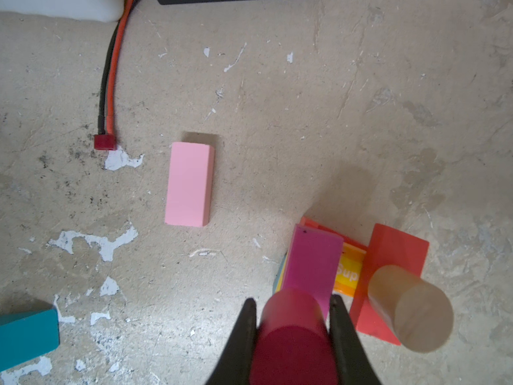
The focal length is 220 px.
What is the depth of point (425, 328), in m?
0.098
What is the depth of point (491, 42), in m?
0.205
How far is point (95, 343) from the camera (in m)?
0.178
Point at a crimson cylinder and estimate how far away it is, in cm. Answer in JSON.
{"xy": [291, 331], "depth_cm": 7.0}
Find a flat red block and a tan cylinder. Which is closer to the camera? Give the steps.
Flat red block: at (395, 250), depth ~ 13.1 cm
Tan cylinder: at (412, 308), depth ~ 9.8 cm
Comparison: 9.8 < 13.1
Closer to the camera: tan cylinder
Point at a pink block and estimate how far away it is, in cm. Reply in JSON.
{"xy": [189, 184], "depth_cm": 17.1}
